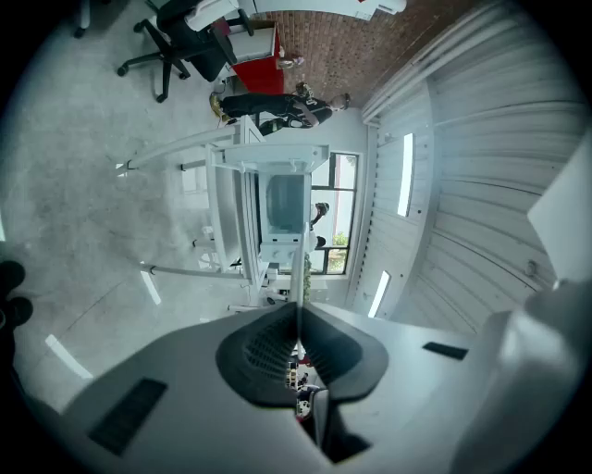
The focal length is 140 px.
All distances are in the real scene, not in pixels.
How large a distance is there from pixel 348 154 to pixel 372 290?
3002mm

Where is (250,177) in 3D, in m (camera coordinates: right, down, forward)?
(-0.170, -0.213, 0.474)

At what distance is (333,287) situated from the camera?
11.602ft

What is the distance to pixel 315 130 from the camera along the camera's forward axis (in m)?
2.442

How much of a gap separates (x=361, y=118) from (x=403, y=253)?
9.221 feet

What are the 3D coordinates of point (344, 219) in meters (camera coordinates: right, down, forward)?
(1.120, -0.370, 3.174)

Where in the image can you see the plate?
[302, 265]

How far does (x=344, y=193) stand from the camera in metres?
2.989

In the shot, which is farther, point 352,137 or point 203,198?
point 352,137

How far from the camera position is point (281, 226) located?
0.641 metres

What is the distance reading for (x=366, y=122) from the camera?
2193mm

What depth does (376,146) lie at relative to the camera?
2.412 m

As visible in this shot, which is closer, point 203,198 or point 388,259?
point 203,198

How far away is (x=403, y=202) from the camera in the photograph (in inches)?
58.62

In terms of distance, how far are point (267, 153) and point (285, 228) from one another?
0.447 m

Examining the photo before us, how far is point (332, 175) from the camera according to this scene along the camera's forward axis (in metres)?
2.867

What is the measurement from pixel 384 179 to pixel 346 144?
1.051m
